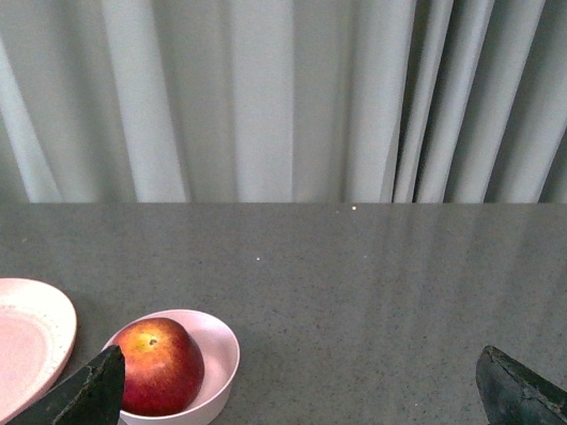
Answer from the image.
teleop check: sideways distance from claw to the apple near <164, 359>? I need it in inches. To be in line with the apple near <164, 359>, the fingertips should slide 3.5 inches to the left.
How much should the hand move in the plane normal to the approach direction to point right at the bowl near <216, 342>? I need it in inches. In the end effector's frame, pointing the fingers straight at the bowl near <216, 342> calls for a shift of 2.2 inches to the left and 7.8 inches down.
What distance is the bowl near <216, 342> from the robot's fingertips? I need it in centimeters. The Euclidean distance from the gripper fingertips to the bowl near <216, 342> is 31.2 centimeters.
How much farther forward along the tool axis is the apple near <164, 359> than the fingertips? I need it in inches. Looking down the gripper's axis, the fingertips are behind the apple near <164, 359> by 6.8 inches.
